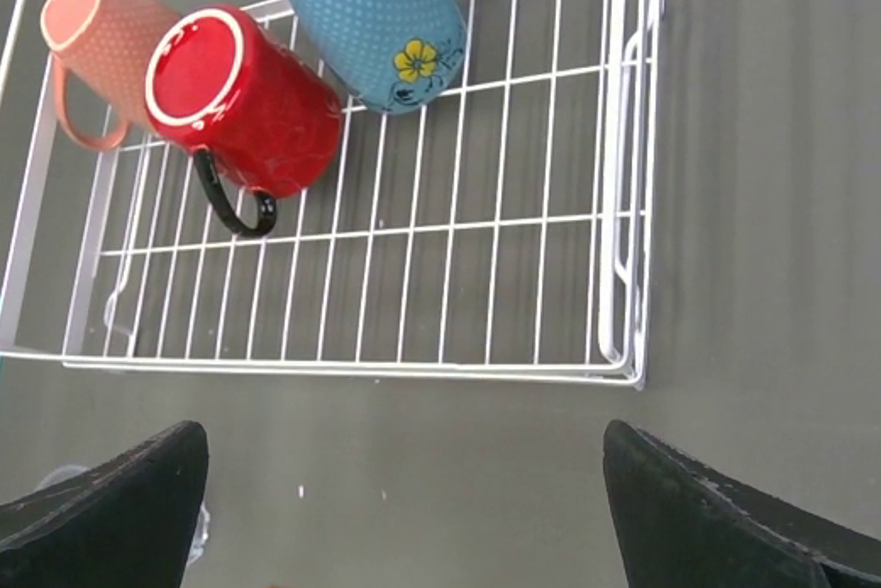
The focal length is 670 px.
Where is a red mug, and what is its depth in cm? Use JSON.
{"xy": [229, 94], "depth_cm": 35.1}
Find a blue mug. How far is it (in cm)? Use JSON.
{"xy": [376, 7], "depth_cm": 33.1}
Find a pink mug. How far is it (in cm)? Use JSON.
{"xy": [102, 26], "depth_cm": 38.6}
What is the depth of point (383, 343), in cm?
43.2
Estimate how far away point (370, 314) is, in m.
0.44
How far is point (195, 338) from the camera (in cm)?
50.2
